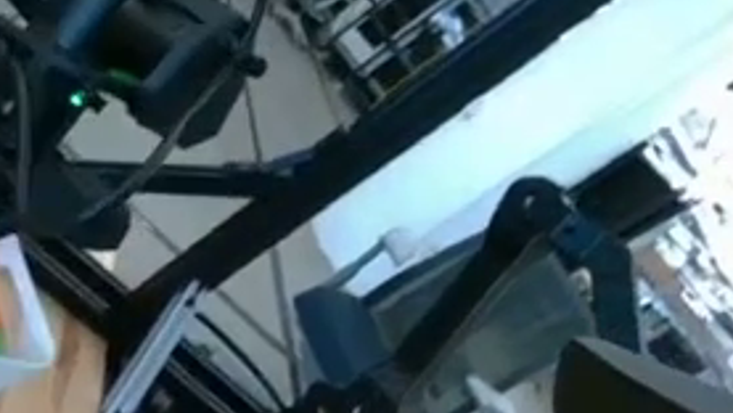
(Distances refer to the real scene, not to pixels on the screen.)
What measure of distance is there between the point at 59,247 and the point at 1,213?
0.32 meters

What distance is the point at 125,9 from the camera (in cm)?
45.4

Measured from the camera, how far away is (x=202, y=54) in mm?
433

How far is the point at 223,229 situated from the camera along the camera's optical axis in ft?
2.43

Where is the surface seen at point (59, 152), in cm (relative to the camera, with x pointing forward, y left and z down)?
(44.5, 16.6, -3.0)

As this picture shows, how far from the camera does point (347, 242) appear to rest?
14.812ft

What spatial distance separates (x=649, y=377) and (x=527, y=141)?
4267 millimetres

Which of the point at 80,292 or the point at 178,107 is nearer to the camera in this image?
the point at 178,107

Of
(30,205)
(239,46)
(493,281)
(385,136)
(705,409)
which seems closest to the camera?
(705,409)

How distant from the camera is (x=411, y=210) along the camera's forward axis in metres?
4.40

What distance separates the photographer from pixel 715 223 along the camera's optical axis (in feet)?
15.87

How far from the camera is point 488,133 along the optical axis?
14.448ft

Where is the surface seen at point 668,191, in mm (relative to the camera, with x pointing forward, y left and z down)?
(4658, -1468, -69)

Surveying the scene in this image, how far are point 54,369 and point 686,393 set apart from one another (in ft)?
2.15

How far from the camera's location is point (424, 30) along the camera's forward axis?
4.99 m

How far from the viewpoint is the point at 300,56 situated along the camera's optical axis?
4970 mm

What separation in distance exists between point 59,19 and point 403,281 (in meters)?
2.44

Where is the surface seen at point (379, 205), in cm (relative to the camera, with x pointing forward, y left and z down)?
(447.0, -4.7, -0.6)

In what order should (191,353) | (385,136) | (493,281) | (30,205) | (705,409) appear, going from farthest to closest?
(191,353)
(493,281)
(385,136)
(30,205)
(705,409)

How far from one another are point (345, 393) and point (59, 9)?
1.747 ft

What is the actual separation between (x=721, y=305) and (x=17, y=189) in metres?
4.84

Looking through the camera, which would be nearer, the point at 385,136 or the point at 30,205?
the point at 30,205
